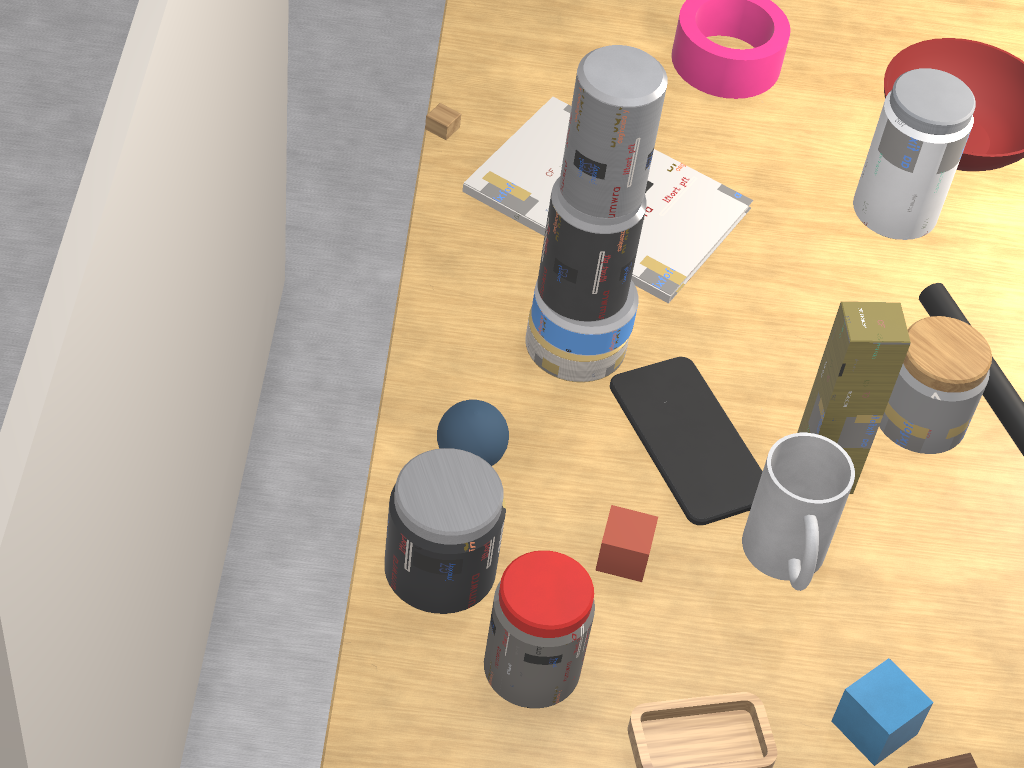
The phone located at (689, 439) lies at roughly 1.60 m from the camera.
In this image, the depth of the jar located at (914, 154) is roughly 1.69 m.
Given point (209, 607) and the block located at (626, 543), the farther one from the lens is point (209, 607).
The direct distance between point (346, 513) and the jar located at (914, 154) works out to 0.88 m.
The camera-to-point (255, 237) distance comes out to 2.14 m.
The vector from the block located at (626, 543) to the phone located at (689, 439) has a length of 0.14 m.
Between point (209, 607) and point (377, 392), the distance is 0.39 m.
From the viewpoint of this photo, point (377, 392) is 2.41 m away.
